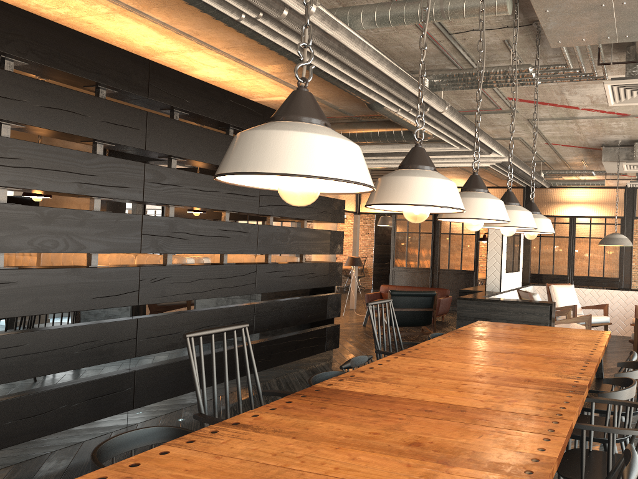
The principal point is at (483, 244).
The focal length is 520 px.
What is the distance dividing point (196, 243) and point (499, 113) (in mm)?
3672

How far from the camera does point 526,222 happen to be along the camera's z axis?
3016mm

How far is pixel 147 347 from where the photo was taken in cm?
394

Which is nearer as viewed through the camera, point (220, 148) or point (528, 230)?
point (528, 230)

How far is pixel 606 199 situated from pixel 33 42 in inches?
337

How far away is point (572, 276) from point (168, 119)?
8.55 metres

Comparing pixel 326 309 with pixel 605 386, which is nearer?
pixel 605 386

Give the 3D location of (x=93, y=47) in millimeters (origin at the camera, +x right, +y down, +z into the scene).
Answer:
(-2622, -1324, 3476)

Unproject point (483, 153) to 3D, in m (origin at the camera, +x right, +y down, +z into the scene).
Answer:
(-0.01, -1.22, 6.96)

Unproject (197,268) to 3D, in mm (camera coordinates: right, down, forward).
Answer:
(-2401, 200, 4359)

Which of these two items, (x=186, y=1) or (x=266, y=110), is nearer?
(x=186, y=1)

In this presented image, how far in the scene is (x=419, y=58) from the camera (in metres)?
4.61

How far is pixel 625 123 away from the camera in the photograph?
660 centimetres

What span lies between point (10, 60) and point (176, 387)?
2529 millimetres

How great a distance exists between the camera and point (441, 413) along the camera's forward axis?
6.51ft

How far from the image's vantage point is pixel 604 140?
7.62 metres

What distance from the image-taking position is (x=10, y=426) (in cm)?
310

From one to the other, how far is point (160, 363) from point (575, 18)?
13.1 ft

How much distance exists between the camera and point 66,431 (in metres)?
3.45

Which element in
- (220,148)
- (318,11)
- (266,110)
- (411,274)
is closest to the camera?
(318,11)

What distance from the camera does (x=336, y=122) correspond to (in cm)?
682

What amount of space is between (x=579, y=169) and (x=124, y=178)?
23.8 feet

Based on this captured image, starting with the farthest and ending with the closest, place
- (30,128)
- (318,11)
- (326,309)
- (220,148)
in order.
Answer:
(326,309) > (220,148) > (30,128) > (318,11)
